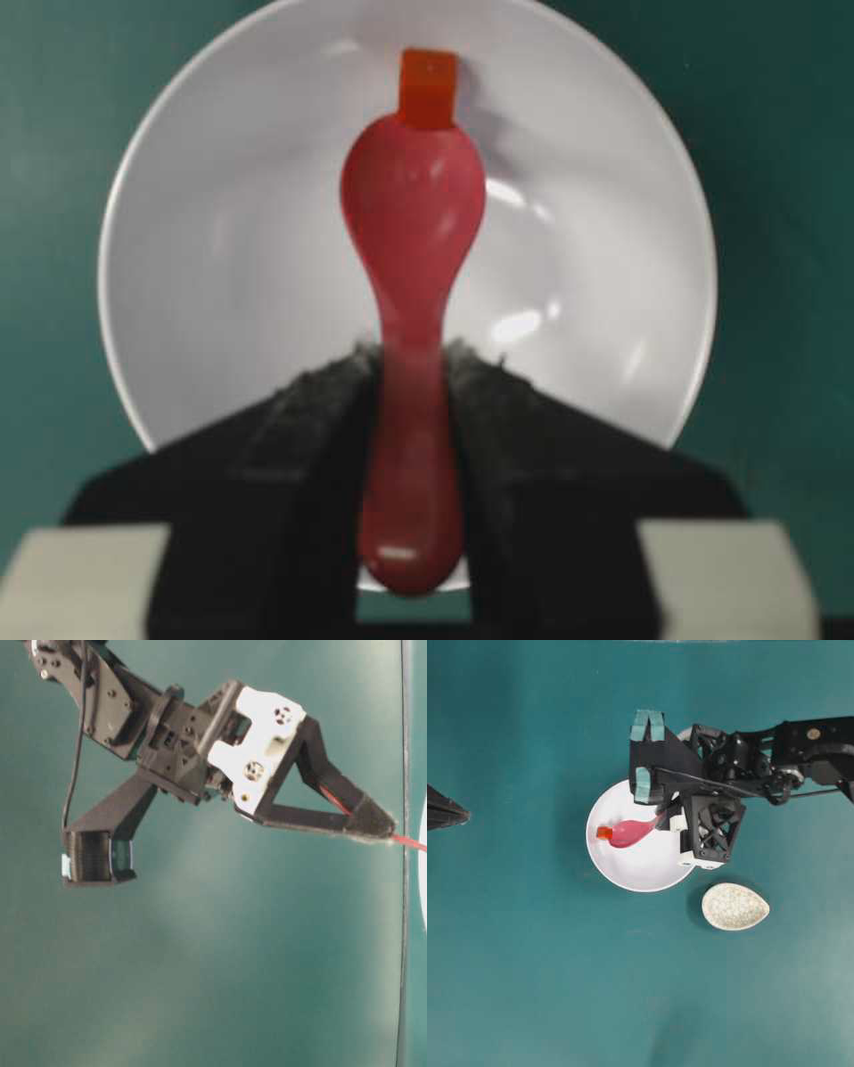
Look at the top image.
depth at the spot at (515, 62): 9 in
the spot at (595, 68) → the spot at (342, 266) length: 4 in
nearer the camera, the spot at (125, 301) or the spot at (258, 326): the spot at (125, 301)
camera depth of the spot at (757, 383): 11 in
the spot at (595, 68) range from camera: 9 in
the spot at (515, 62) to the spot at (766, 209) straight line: 4 in
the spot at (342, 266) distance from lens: 11 in
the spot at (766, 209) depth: 11 in
